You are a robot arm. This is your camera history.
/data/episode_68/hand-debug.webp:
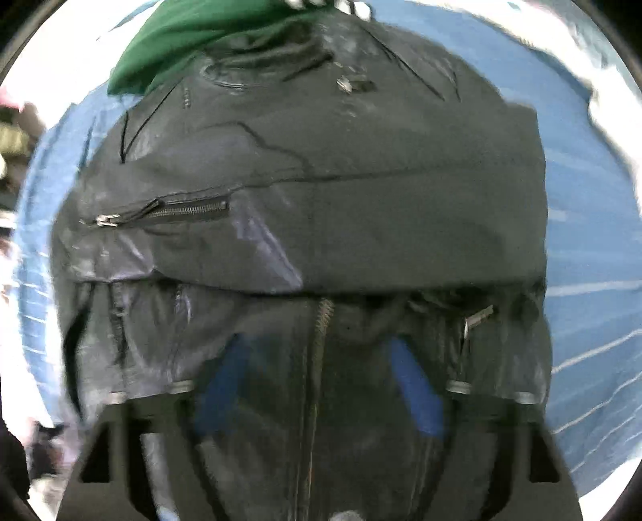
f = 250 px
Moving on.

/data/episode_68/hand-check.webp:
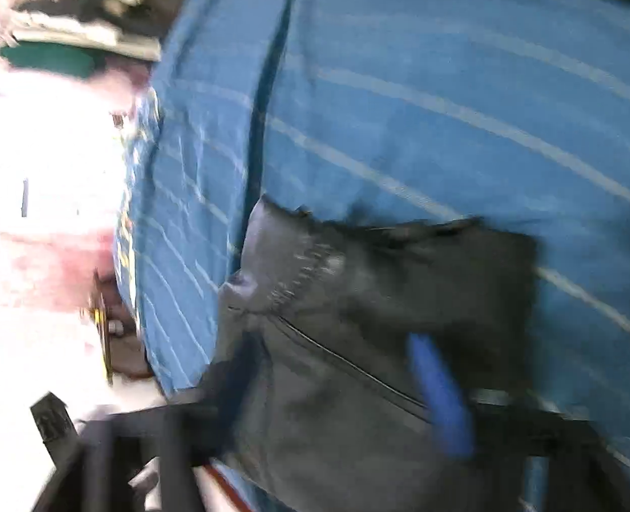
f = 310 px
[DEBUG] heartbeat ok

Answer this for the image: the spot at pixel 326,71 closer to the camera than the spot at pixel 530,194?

no

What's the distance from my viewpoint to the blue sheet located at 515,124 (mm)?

around 96 mm

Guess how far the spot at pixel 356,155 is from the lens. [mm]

around 149 mm

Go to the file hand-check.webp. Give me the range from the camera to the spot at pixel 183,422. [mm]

around 64 mm

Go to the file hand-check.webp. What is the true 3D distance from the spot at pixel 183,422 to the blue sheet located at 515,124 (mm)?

around 148 mm

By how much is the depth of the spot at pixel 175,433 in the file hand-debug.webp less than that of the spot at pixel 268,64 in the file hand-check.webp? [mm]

155 mm

